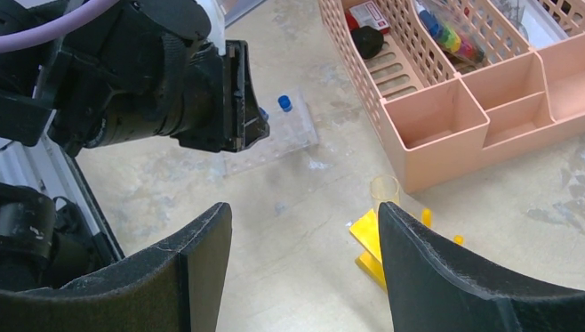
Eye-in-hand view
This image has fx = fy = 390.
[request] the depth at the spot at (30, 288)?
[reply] 38.5 centimetres
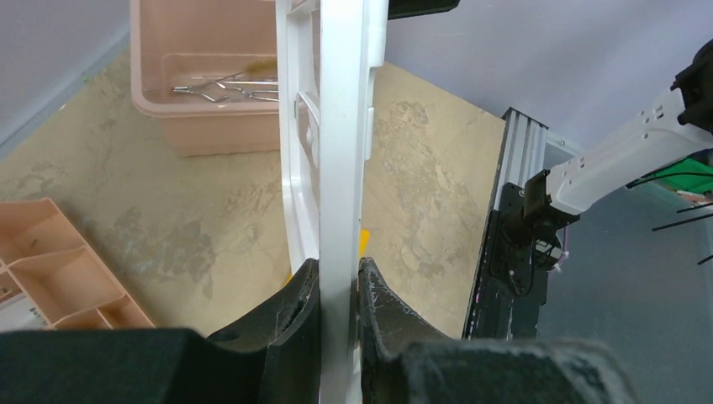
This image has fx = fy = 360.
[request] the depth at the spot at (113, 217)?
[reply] 49.3 centimetres
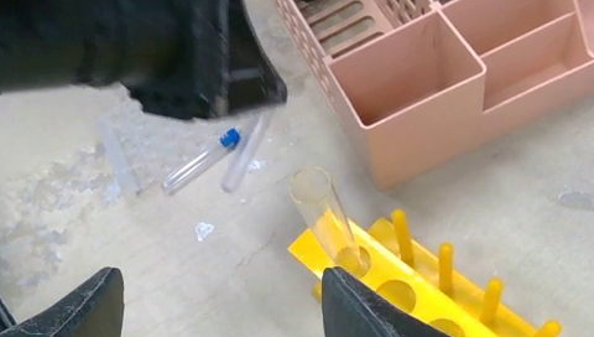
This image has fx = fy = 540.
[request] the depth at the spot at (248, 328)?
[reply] 39.7 centimetres
